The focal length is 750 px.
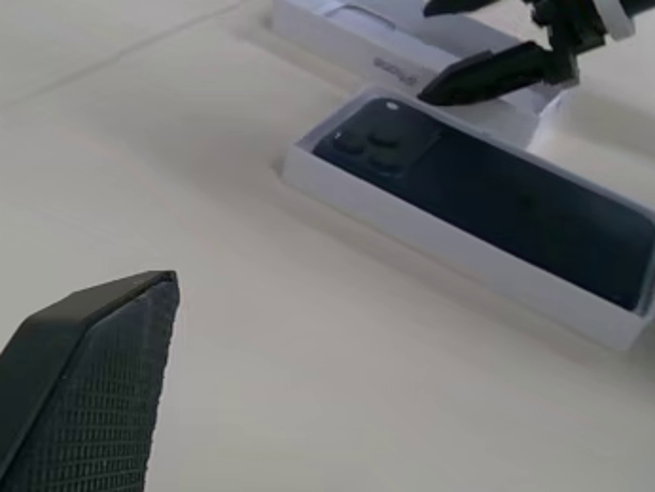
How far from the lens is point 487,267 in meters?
0.30

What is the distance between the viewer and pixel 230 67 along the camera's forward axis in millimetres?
394

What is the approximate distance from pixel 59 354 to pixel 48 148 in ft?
0.85

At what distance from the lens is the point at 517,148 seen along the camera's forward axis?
14.43 inches

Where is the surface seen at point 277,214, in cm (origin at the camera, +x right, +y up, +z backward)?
(-2.0, 1.3, -31.0)

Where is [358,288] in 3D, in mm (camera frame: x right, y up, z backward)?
(12, -16, -288)

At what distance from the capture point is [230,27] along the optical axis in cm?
42.8

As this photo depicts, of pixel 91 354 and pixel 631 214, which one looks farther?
pixel 631 214

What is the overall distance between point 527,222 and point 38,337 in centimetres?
27.1

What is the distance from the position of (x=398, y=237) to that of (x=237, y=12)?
20.5cm

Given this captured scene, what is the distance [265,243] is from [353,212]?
4.5cm

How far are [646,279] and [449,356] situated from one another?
101mm

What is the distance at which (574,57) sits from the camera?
0.38 m

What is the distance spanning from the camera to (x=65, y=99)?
0.34 m

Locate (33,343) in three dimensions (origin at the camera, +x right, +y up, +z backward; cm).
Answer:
(-2.9, -1.0, -7.4)

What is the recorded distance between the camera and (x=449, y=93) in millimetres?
394

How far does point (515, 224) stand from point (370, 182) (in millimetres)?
65

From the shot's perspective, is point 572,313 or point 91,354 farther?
point 572,313

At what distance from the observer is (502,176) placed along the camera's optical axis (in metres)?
0.34

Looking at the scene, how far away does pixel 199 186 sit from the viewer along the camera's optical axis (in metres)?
0.31
